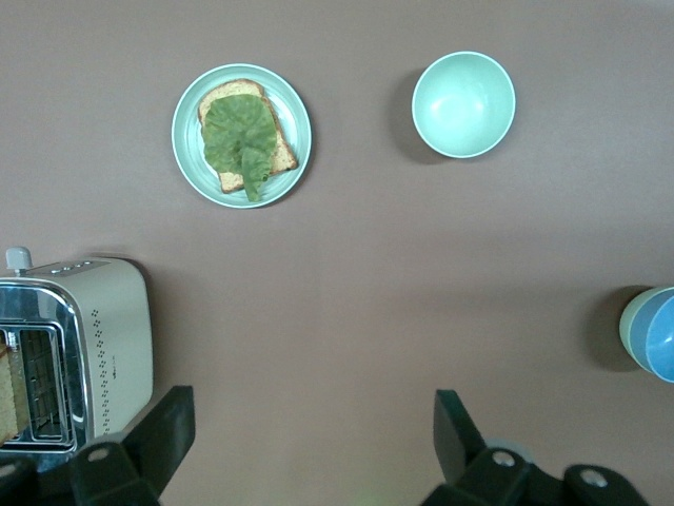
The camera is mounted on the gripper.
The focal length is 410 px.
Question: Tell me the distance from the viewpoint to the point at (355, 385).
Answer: Approx. 65.5 centimeters

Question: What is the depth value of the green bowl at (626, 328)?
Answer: Approx. 58.3 centimeters

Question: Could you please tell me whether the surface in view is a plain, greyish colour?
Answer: Yes, it is.

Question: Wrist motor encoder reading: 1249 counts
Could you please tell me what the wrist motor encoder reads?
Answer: The wrist motor encoder reads 1249 counts.

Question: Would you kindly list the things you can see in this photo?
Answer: Toaster, bread, green leaf, plate, bowl, nested blue and pale green containers, black gripper fingers

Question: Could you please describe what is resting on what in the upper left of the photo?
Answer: A leaf on bread, on a plate

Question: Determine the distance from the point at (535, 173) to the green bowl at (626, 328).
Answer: Approx. 25.8 centimeters

